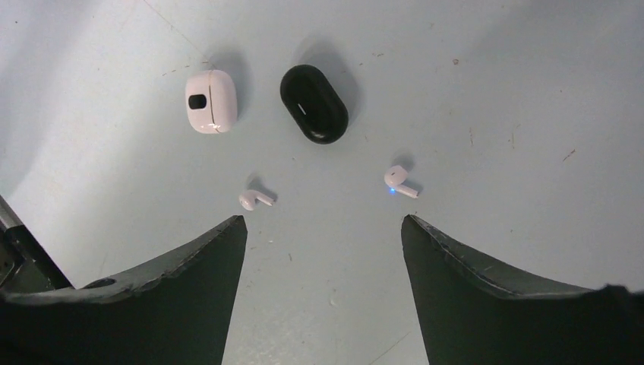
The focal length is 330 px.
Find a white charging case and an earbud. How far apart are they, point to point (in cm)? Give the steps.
White charging case: pixel (211, 96), depth ≈ 27.4 cm
Earbud: pixel (396, 174), depth ≈ 26.0 cm
Gap in the image plane ≈ 16.6 cm
Depth gap = 27.4 − 26.0 = 1.4 cm
Total distance = √(gap in the image plane² + depth gap²) = √(16.6² + 1.4²) = 16.7 cm
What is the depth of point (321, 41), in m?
0.266
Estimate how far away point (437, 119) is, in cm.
25.2
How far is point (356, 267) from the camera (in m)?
0.286
